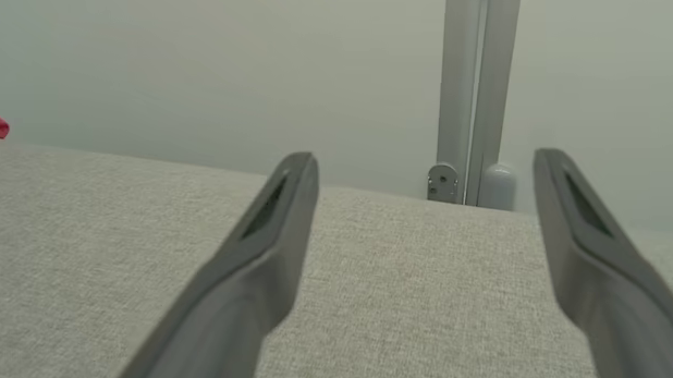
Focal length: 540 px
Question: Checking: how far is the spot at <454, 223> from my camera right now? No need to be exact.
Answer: About 329 mm.

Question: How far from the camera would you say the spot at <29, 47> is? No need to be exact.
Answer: About 732 mm.

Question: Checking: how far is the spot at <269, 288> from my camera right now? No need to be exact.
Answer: About 86 mm.

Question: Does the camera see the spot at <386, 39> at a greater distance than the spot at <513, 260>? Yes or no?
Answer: Yes.

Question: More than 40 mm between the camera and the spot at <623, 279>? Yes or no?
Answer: Yes.

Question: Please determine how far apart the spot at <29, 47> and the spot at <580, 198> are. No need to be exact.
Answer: About 801 mm.

